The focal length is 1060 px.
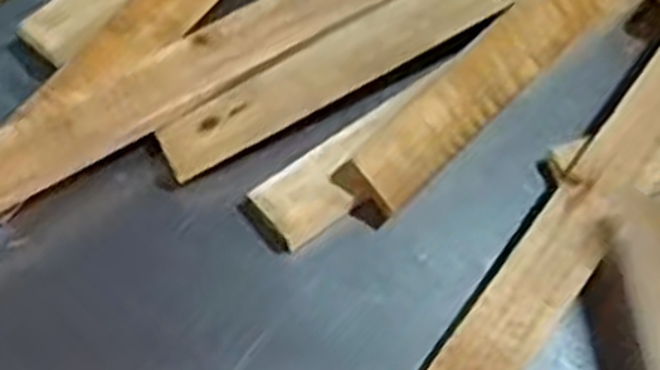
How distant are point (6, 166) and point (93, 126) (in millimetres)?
71

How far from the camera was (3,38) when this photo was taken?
0.857m

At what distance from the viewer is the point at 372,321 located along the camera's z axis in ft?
2.398

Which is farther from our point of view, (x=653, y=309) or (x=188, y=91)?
(x=188, y=91)

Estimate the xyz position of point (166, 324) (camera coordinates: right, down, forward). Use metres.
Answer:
(-0.112, 0.096, 0.721)

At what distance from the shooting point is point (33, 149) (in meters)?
0.743

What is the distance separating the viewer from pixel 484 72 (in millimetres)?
800

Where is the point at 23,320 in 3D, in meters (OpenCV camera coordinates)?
(-0.210, 0.093, 0.712)

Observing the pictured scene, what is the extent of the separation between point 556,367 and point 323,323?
0.505 ft

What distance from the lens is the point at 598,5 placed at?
2.810 feet

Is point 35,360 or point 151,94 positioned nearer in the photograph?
point 35,360

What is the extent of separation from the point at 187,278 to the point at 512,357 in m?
0.226

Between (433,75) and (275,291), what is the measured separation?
0.200 m

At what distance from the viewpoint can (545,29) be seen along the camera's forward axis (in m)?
0.831

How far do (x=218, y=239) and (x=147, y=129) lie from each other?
10.1 cm

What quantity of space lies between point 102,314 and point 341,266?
170 millimetres

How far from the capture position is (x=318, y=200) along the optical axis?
76.2cm

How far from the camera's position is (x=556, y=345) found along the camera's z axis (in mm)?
706

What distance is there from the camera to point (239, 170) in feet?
2.546

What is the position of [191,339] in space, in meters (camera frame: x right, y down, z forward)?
(-0.094, 0.105, 0.718)
